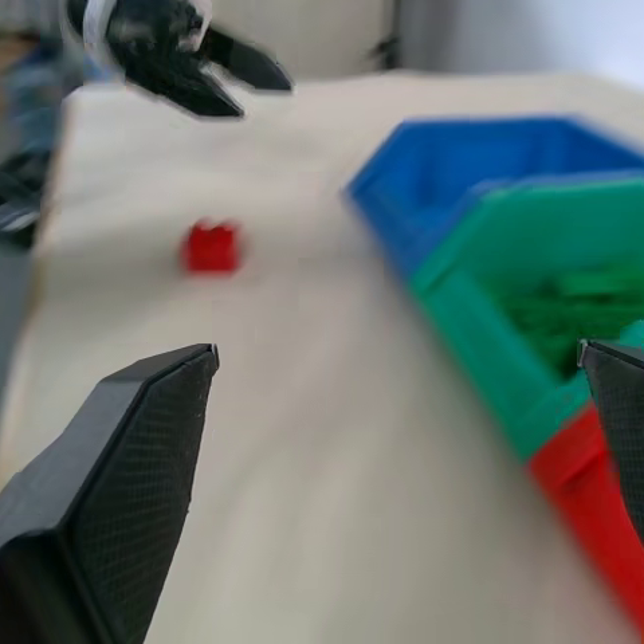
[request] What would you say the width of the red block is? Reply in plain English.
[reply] roughly 36 mm
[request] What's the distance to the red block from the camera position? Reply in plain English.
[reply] Around 317 mm.
